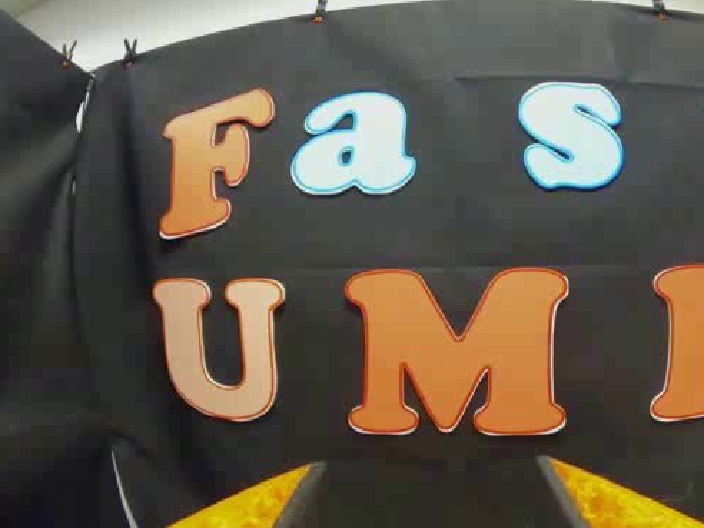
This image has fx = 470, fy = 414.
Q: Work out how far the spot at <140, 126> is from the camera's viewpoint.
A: about 1.033 m
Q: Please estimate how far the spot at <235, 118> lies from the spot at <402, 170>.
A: about 0.419 m
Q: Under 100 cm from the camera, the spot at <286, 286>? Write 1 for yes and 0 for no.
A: 1
